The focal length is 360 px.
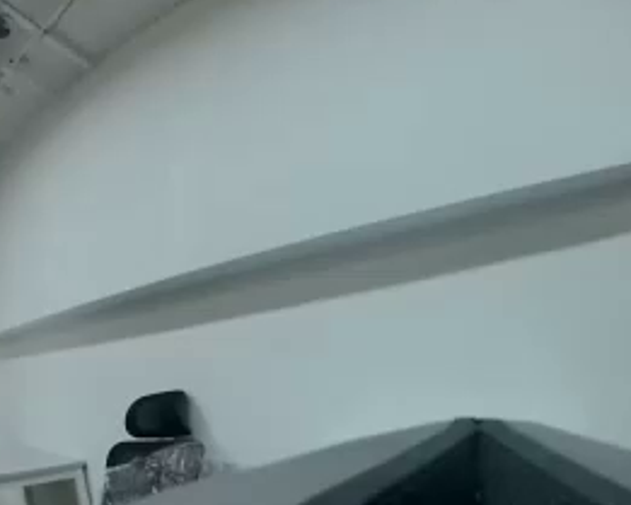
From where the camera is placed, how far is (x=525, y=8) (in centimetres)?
92.6

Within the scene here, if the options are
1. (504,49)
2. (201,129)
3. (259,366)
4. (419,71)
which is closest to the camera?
(504,49)

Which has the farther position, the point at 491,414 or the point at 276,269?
the point at 276,269

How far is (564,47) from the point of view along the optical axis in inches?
32.53

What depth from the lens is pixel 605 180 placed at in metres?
0.771

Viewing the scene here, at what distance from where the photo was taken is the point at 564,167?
2.491ft

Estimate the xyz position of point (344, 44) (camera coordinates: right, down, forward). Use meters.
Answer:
(0.059, -0.756, 1.269)

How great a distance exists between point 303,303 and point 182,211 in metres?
0.588

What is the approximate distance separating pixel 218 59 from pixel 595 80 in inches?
61.24

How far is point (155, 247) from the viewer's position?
4.930ft

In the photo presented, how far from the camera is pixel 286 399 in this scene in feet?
4.095

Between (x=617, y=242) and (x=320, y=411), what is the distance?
1.060m

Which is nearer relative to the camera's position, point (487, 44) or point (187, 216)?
point (487, 44)

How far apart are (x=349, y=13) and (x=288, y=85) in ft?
1.233

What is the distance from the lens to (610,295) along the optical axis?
2.486 ft

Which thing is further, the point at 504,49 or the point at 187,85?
the point at 187,85

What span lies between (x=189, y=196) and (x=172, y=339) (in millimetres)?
580

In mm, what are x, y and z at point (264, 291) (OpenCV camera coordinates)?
(-181, 136, 1379)

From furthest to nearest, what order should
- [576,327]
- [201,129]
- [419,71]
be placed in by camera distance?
[201,129] → [419,71] → [576,327]

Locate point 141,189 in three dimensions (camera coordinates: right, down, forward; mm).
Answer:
(-761, -258, 1664)

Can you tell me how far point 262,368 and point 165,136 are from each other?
42.14 inches

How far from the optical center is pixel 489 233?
0.985 m

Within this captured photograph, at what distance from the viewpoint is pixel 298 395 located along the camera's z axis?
48.23 inches
